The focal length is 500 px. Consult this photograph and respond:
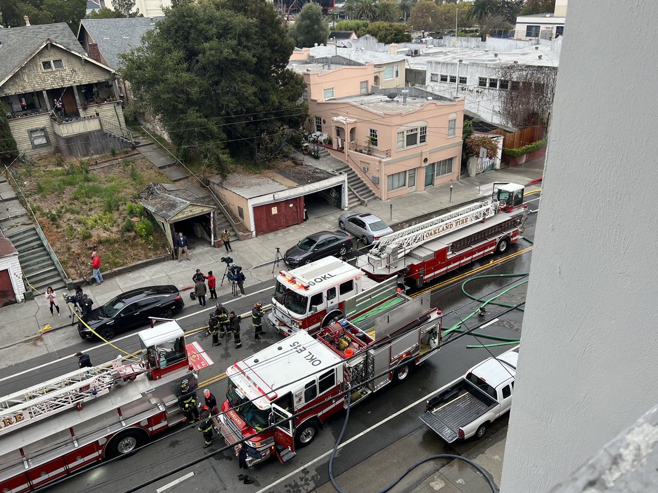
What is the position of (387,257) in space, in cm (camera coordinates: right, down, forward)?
(233, 44, 1992)

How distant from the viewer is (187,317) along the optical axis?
782 inches

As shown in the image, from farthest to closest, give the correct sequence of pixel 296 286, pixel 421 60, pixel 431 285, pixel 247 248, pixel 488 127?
pixel 421 60
pixel 488 127
pixel 247 248
pixel 431 285
pixel 296 286

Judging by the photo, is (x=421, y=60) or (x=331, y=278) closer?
(x=331, y=278)

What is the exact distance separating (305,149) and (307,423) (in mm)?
22832

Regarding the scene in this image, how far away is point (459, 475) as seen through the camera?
12218 millimetres

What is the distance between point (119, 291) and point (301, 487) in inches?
512

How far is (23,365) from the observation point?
17378mm

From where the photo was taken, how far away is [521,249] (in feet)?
79.1

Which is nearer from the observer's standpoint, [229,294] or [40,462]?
[40,462]

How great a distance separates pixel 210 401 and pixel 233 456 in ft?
5.05

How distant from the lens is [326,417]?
1389 centimetres

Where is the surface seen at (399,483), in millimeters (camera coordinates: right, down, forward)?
(1697, 5712, 12125)

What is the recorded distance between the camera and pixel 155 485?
12.4 meters

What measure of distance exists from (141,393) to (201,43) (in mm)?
22154

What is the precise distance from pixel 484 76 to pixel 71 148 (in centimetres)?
3205

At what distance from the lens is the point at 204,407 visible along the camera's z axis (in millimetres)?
13531

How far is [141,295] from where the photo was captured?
19.3 m

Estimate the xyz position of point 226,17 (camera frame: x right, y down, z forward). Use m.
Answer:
(-5.92, -13.16, 28.93)

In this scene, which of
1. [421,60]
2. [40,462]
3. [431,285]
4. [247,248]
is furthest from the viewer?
[421,60]

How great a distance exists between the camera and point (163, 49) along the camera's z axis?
2843 centimetres

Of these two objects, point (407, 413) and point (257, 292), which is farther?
point (257, 292)

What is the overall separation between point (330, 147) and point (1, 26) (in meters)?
41.4
